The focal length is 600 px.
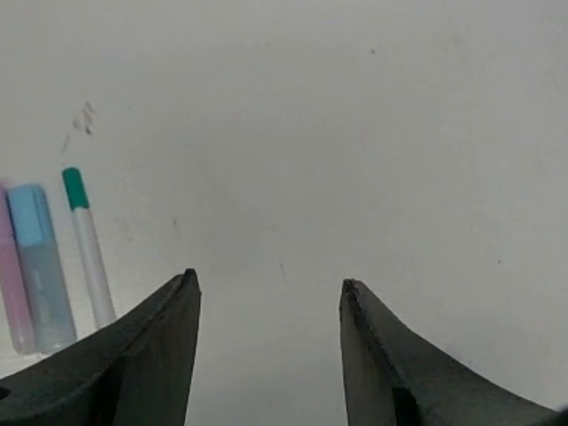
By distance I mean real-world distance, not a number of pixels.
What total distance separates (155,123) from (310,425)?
0.255 m

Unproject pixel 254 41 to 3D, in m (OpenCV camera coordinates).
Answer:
(-0.024, -0.142, 0.496)

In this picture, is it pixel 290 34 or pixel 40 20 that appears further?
pixel 290 34

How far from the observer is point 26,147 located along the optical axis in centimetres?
43.9

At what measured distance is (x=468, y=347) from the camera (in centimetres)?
46.2

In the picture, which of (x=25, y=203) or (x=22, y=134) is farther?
(x=22, y=134)

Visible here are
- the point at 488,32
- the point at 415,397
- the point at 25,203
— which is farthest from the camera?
the point at 488,32

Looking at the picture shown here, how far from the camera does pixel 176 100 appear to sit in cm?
47.0

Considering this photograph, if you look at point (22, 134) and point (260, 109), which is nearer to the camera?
point (22, 134)

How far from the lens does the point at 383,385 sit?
84 mm

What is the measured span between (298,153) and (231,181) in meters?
0.059

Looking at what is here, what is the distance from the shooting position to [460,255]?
0.481 metres

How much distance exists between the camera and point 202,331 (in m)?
0.428

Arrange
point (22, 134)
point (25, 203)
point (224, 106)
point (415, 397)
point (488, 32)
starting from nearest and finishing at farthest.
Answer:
point (415, 397) → point (25, 203) → point (22, 134) → point (224, 106) → point (488, 32)

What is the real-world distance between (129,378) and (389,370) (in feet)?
0.127

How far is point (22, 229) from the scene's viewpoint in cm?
40.7

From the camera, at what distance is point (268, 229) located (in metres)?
0.457

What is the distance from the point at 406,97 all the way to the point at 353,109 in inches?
1.99

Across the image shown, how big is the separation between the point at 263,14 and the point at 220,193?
0.535 feet

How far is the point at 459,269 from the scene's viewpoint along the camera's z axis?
0.478m

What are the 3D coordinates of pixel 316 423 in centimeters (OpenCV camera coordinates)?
(2.4, 15.2, 42.6)

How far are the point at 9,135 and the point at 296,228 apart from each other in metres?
0.224

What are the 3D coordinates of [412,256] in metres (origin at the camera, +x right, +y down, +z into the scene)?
(0.102, 0.035, 0.473)
